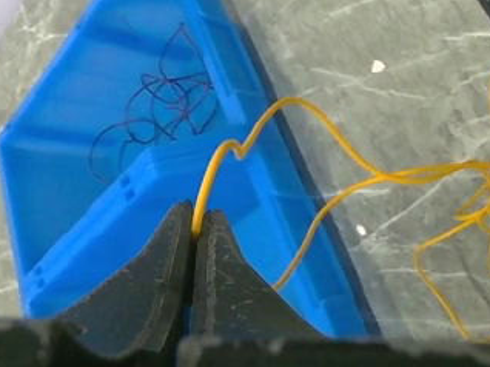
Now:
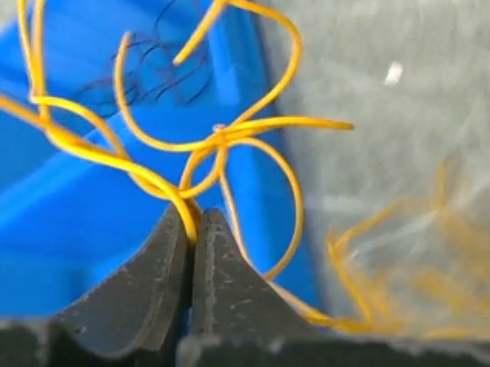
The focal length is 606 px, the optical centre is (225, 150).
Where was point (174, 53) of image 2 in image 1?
[181, 86]
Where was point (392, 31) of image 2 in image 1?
[368, 31]
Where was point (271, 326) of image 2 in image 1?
on the gripper
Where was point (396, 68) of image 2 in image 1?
[378, 64]
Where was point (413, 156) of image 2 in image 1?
[408, 140]
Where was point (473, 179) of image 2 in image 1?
[463, 151]
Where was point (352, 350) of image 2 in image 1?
on the gripper
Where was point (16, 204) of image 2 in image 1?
[69, 250]
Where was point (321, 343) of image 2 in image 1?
on the gripper
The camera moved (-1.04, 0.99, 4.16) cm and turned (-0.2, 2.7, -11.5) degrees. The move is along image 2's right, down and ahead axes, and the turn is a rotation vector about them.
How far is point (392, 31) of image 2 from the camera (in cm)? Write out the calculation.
Match in image 1: (368, 31)
Lens distortion: small
Corrected for the turn = (368, 31) rotated by (0.2, -2.7, 11.5) degrees = (359, 58)
Disparity in x = 359 - 392 = -33 px
Pixels from centre = 359 - 225 = 134 px
Depth = (focal length * move right - pixels from centre * move ahead) / disparity = (606 * (-1.04) - 134 * 4.16) / (-33) = (-630.24 - 557.44) / (-33) = -1187.68 / (-33) = 36.0 cm
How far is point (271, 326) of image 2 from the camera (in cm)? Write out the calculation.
Match in image 1: it moves with the camera, so can't triangulate
Depth by eye: about 7.9 cm
